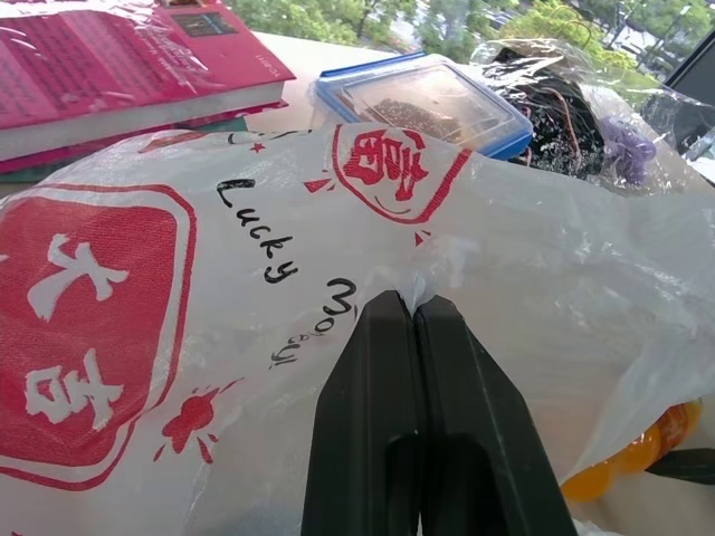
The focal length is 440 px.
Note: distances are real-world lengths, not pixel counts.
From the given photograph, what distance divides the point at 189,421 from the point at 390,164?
0.301 ft

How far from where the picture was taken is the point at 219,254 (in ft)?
0.41

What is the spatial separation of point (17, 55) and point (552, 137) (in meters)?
0.48

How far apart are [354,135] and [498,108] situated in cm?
35.1

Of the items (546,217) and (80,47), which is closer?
(546,217)

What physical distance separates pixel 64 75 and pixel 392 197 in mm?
264

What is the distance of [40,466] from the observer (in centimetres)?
12.3

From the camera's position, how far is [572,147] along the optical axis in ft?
1.62

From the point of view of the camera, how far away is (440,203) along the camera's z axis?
0.13 m

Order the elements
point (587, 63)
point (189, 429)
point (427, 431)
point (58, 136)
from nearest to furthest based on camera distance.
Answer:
1. point (427, 431)
2. point (189, 429)
3. point (58, 136)
4. point (587, 63)

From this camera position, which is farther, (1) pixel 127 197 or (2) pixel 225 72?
(2) pixel 225 72

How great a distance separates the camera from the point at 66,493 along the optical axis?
121 millimetres

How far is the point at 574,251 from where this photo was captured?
11.1 cm

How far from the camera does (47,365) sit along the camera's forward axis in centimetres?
12.3

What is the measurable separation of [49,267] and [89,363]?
3.0 centimetres

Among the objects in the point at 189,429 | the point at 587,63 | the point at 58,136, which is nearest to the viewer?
the point at 189,429

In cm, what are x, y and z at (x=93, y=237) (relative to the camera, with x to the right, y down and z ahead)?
(-8.0, -1.0, 13.2)

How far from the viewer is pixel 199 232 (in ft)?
0.42

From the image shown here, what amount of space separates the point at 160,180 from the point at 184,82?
0.21 m

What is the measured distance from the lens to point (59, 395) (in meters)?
0.12

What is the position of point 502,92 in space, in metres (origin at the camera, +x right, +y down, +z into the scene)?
(0.169, -0.210, 0.510)

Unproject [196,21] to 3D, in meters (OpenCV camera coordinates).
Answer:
(-0.134, -0.207, 0.359)
